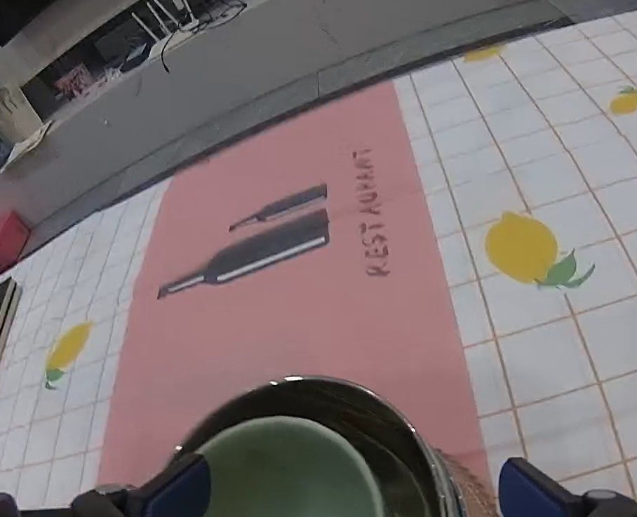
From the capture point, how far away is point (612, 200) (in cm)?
31.5

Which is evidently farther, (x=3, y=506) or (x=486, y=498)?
(x=486, y=498)

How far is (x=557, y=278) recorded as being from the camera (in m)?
0.295

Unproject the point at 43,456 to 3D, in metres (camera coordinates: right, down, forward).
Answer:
(-0.251, 0.166, 0.402)

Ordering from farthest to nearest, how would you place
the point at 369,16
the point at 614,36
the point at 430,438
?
the point at 369,16, the point at 614,36, the point at 430,438

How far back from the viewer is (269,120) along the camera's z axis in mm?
1519

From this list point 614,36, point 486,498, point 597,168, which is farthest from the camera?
point 614,36

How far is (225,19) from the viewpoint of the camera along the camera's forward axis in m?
1.488

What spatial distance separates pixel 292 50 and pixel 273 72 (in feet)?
0.303

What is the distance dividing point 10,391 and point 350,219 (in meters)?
0.411

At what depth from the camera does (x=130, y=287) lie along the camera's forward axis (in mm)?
498

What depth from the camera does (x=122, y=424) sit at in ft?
1.242

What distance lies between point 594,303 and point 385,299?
134mm

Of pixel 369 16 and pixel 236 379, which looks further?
pixel 369 16

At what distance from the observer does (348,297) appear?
1.182 feet

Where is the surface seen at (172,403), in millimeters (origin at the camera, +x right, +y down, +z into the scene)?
(-109, 104, 369)

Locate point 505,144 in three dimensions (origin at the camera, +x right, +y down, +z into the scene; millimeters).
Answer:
(147, -95, 398)

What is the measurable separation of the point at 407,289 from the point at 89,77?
1871mm

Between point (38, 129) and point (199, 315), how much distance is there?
1.794 metres

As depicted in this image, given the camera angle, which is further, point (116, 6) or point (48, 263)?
point (116, 6)

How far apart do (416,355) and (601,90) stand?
0.961 feet

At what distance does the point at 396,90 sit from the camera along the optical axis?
1.725 ft

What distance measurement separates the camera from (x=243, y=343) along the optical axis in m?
0.376
